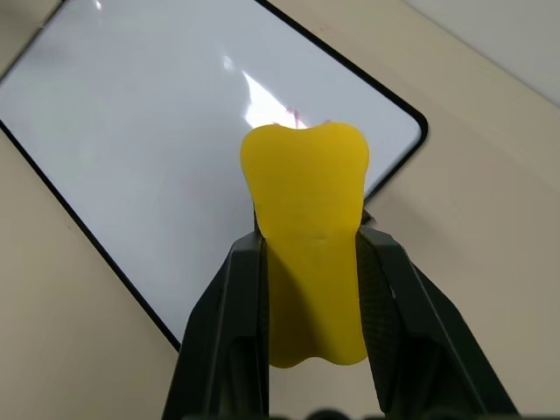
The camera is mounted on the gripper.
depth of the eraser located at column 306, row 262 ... 9.4 centimeters.
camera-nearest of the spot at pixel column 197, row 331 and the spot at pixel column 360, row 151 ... The spot at pixel column 197, row 331.
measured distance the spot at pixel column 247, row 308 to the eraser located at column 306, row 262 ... 3.2 centimeters.
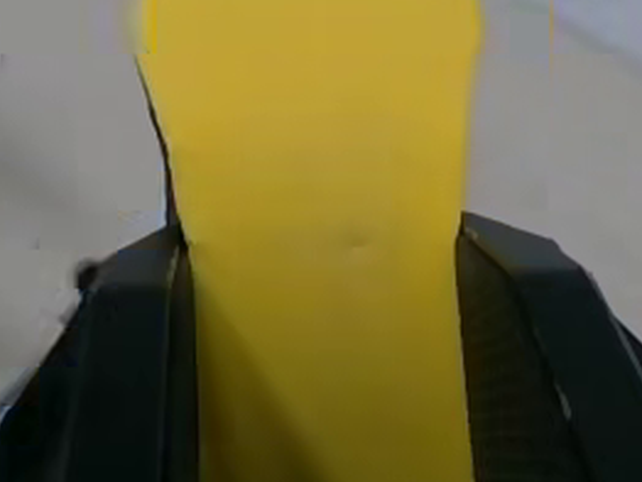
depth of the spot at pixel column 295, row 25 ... 9.4 centimeters.
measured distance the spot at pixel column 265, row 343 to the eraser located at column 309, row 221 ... 1.2 centimeters.
